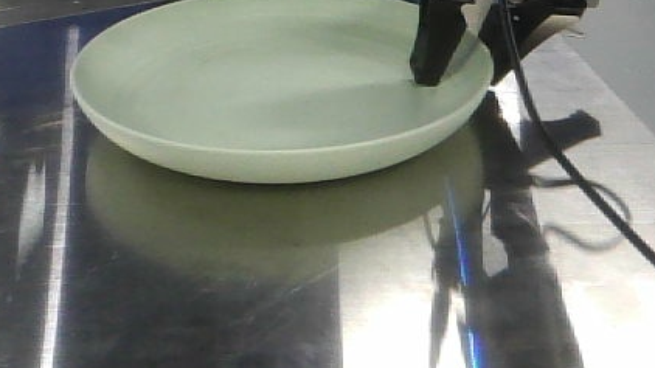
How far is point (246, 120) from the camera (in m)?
0.395
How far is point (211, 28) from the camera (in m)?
0.502
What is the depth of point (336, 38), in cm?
50.3
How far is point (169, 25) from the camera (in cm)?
48.6
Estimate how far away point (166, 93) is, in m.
0.429
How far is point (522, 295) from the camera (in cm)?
43.4
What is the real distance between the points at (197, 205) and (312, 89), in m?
0.109
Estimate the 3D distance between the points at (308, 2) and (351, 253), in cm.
22.2
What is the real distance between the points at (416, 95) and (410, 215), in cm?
9.1
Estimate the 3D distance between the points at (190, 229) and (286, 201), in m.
0.045
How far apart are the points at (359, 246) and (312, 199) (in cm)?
2.9
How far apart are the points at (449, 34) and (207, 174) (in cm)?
15.6
